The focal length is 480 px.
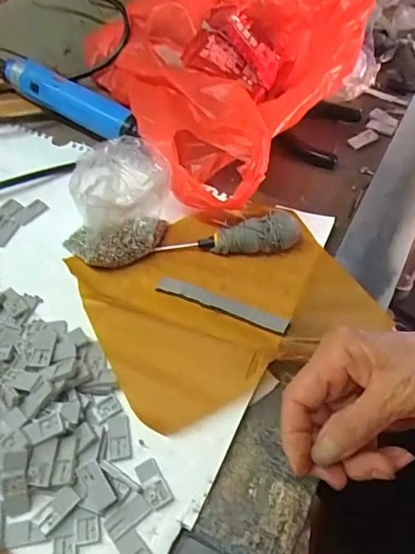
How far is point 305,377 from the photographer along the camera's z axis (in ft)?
0.853

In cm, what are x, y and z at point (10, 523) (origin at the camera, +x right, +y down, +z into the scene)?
(-11.6, 14.5, 27.6)

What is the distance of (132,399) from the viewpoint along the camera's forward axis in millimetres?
306

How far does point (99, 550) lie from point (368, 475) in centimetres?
15.7

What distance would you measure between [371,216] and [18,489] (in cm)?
33.8

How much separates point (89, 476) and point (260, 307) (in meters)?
0.168

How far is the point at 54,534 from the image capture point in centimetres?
27.0

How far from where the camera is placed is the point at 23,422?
29.3 cm

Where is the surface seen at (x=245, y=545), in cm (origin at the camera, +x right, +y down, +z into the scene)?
(2.2, 15.4, 26.6)

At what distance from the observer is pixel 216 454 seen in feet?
0.953

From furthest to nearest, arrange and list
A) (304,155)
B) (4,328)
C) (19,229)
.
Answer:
(304,155), (19,229), (4,328)

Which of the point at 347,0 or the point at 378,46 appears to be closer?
the point at 347,0

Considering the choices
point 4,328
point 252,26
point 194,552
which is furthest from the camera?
point 252,26

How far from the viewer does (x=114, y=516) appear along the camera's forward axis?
276 millimetres

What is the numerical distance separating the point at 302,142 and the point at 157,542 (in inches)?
14.64

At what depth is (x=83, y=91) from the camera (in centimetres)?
48.7

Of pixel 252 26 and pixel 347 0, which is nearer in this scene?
pixel 347 0

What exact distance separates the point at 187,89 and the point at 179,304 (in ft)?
0.715

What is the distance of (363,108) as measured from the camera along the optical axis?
20.32 inches

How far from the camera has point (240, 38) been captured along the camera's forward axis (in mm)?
488

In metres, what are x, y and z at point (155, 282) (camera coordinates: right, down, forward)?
(-0.041, 0.005, 0.382)

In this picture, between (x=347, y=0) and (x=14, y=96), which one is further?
(x=14, y=96)

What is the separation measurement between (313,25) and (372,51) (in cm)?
8.9
